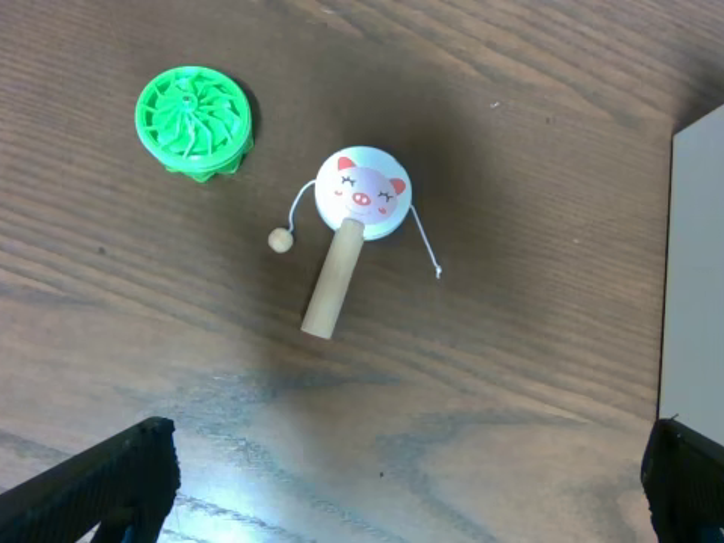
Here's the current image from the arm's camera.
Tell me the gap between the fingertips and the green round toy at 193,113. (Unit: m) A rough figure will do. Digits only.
0.19
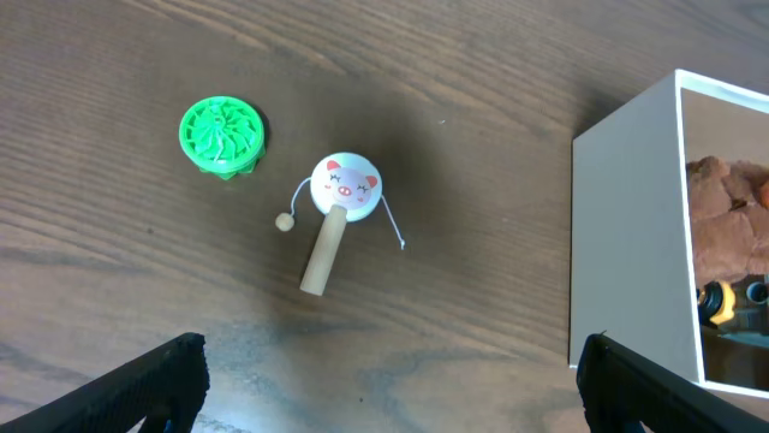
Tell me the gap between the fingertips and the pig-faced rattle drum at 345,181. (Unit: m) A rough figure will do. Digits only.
0.19
